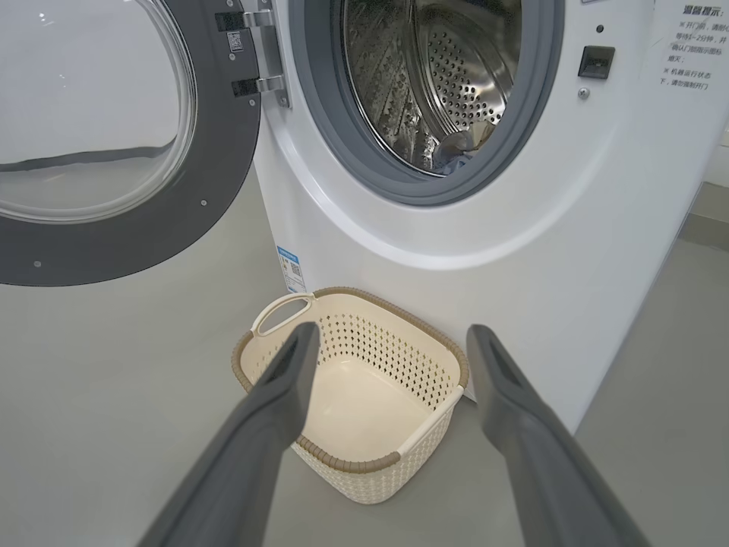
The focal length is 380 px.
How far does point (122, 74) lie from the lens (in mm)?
389

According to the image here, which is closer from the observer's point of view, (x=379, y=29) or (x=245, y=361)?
(x=245, y=361)

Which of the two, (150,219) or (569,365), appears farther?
(150,219)

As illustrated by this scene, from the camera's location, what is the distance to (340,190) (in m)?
0.527

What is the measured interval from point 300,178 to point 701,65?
450 millimetres

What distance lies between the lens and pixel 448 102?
66.7 centimetres

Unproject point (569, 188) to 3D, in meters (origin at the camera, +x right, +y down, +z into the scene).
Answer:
(0.177, -0.073, 0.312)

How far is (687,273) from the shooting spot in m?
0.762

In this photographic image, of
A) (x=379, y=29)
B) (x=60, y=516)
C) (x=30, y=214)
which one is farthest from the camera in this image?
(x=379, y=29)

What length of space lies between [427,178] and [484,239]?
108mm

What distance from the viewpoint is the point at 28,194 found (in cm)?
38.7

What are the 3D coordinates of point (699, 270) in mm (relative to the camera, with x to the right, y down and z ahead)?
(736, -7, 774)

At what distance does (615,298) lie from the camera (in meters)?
0.318

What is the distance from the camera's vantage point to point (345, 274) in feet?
1.956

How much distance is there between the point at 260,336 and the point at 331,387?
0.496ft

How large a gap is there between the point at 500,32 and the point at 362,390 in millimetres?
612

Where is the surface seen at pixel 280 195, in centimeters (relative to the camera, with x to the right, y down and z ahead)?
(-13.4, -12.5, 60.9)

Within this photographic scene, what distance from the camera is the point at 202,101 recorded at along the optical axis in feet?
1.453

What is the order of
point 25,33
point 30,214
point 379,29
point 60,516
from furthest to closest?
point 379,29 → point 60,516 → point 30,214 → point 25,33

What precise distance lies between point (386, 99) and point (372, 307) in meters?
0.336

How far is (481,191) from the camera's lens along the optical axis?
1.250ft

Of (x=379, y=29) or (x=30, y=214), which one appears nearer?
(x=30, y=214)

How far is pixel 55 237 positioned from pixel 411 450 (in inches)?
18.12
